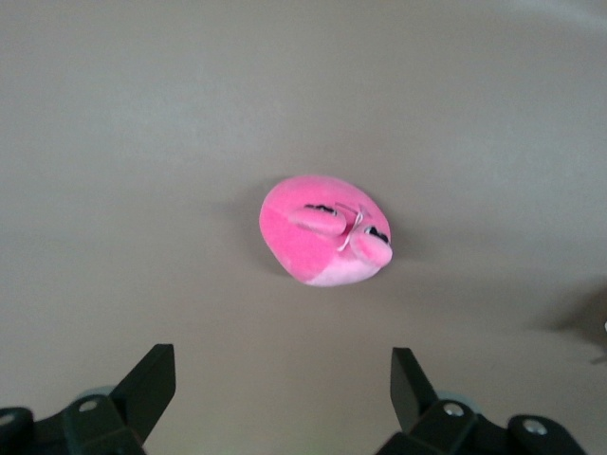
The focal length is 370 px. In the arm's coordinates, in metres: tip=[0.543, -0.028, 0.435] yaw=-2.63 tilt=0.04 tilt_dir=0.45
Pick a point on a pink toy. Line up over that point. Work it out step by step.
Pink toy: at (324, 242)
Where the gripper would land: (308, 261)
Offset right in the image ≈ 0.021 m
Offset up in the image ≈ 0.026 m
Image right, in the arm's axes = (cos(yaw), sin(yaw)) = (cos(-2.63), sin(-2.63)) = (-0.872, -0.490)
Image up, in the arm's axes = (-sin(yaw), cos(yaw)) = (0.490, -0.872)
Move = offset right × image right + offset up × image up = 0.021 × (-0.872, -0.490) + 0.026 × (0.490, -0.872) = (-0.006, -0.033) m
New position = tip + move = (0.543, -0.028) + (-0.006, -0.033) = (0.537, -0.061) m
Distance to move = √((-0.006)² + (-0.033)²) = 0.034 m
Lined up before moving (within 0.02 m)? 0.034 ≥ 0.02, so no
